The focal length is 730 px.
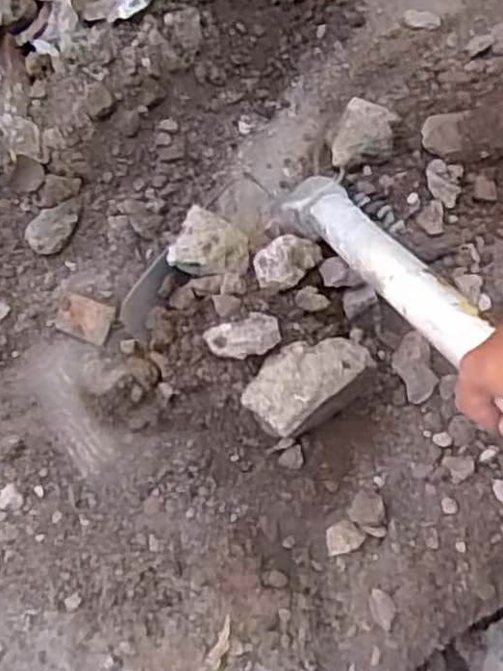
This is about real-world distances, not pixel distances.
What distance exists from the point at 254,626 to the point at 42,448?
0.924ft

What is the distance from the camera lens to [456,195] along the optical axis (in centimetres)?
81.1

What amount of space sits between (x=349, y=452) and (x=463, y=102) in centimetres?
41.8

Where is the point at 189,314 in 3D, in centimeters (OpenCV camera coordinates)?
(-6.1, -2.1, 71.4)

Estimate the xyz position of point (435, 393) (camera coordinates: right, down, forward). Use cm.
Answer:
(19.3, 6.0, 78.9)

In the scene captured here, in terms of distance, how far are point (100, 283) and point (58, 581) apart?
0.32 m

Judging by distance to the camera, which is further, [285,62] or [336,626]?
[285,62]

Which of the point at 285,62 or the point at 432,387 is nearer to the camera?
the point at 432,387

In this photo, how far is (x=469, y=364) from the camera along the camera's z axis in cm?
45.7

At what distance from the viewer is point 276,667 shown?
73.9 centimetres

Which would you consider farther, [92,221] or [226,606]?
[92,221]

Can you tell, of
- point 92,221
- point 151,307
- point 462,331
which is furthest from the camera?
point 92,221

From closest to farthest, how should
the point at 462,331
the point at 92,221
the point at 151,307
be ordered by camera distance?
the point at 462,331 < the point at 151,307 < the point at 92,221

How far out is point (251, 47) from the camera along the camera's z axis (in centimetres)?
84.6

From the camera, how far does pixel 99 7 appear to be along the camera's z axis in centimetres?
80.5

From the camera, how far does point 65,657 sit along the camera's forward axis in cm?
74.1

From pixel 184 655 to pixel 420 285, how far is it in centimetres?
44.3

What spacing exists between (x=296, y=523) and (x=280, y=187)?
0.37 metres

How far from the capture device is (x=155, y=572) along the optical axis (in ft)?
2.46

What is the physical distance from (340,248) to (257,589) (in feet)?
1.14

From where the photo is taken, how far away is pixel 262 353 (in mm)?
701

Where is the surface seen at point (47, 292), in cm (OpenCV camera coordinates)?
(-23.0, -4.8, 81.2)

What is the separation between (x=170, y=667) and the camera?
74.2 cm
